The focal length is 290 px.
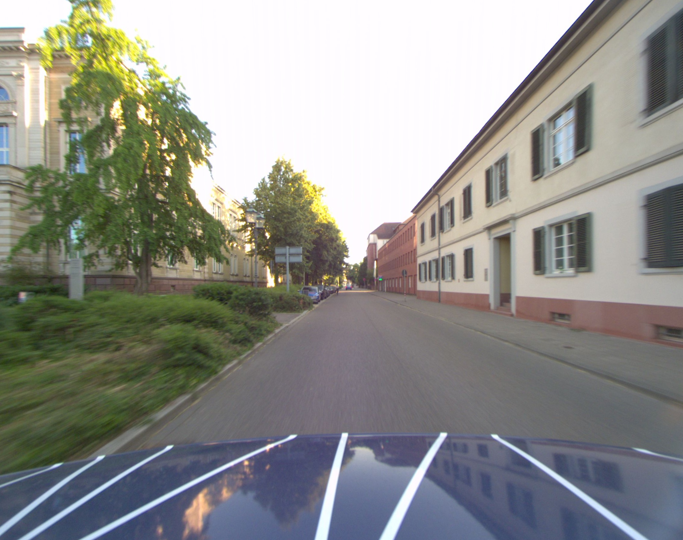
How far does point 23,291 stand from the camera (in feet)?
53.7

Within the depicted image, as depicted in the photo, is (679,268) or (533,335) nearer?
(679,268)

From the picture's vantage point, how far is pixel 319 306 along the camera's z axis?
73.5 feet

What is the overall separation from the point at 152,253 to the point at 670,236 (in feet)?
66.2

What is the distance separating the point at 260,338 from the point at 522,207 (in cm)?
1047

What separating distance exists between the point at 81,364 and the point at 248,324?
138 inches

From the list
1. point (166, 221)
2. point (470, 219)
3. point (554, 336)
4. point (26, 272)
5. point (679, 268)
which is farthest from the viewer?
point (26, 272)

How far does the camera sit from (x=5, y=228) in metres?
19.8

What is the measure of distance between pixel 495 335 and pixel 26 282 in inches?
1051

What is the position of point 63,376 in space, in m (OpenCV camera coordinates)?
(-3.87, 1.49, 4.01)

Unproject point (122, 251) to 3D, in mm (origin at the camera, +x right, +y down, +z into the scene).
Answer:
(-14533, -1182, 19668)

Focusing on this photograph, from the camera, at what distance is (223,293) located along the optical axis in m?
9.28

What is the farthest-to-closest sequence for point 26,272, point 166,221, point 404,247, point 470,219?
1. point 404,247
2. point 26,272
3. point 166,221
4. point 470,219

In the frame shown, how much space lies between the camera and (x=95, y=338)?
18.7 feet

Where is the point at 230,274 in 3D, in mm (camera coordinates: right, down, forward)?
(-17240, 795, 45505)

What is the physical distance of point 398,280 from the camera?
45.4 metres

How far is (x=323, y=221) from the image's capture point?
130ft

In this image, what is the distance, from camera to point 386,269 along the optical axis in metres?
57.3

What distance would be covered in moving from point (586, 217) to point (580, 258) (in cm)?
113

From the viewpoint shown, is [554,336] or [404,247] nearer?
[554,336]

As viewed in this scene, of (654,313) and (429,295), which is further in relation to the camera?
(429,295)

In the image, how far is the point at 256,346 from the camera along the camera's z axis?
7.46 m

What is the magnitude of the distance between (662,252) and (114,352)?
11131 millimetres
